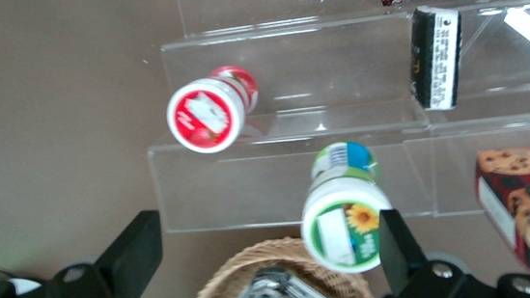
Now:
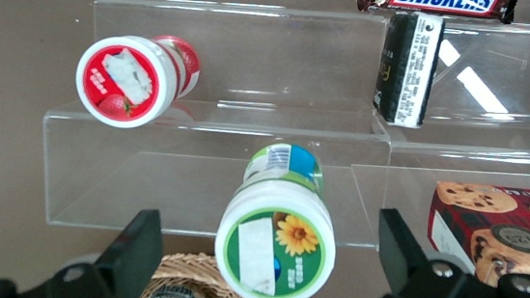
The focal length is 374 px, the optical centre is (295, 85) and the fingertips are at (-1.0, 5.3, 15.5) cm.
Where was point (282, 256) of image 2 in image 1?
[354, 235]
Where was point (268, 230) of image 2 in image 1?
[341, 217]
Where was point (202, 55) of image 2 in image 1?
[256, 76]
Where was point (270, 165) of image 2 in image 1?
[332, 164]
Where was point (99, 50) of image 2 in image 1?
[181, 97]
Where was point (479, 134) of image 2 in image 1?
[514, 100]
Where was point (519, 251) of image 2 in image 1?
out of view
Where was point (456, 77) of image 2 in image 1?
[485, 51]
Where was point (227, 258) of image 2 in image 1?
[314, 242]
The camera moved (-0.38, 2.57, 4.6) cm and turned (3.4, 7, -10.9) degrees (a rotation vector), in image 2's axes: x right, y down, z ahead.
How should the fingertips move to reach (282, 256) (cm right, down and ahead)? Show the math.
Same point in image 1: (354, 235)
Lens distortion: small
Without the rotation = (354, 235) rotated by (-3.4, -7, 10.9) degrees = (277, 264)
Disparity in y = 264 − 256 = 8 px, too small to triangulate
Estimated depth ≈ 16.3 cm
Right of the camera = (x − centre x) × depth / focal length = (282 − 295) × 16.3 / 374 = -0.6 cm
Down from the camera = (y − centre y) × depth / focal length = (256 − 85) × 16.3 / 374 = 7.5 cm
From the fingertips = (right, down, depth) − fingertips = (-0.6, 7.5, 16.3) − (-1.0, 5.3, 15.5) = (0.4, 2.2, 0.8) cm
Between the fingers? no
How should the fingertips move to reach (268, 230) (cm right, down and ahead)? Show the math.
Same point in image 1: (341, 217)
Lens distortion: small
Without the rotation = (341, 217) rotated by (-3.4, -7, 10.9) degrees = (267, 244)
Disparity in y = 244 − 230 = 14 px
Pixels from centre = 244 − 85 = 159 px
Depth = (focal length × move down − pixels from centre × move ahead) / disparity = (374 × 2.57 − 159 × 4.6) / 14 = (961.18 − 731.4) / 14 = 229.78 / 14 = 16.4 cm
Right of the camera = (x − centre x) × depth / focal length = (268 − 295) × 16.4 / 374 = -1.2 cm
Down from the camera = (y − centre y) × depth / focal length = (230 − 85) × 16.4 / 374 = 6.4 cm
From the fingertips = (right, down, depth) − fingertips = (-1.2, 6.4, 16.4) − (-1.0, 5.3, 15.5) = (-0.2, 1.1, 0.9) cm
Between the fingers? maybe
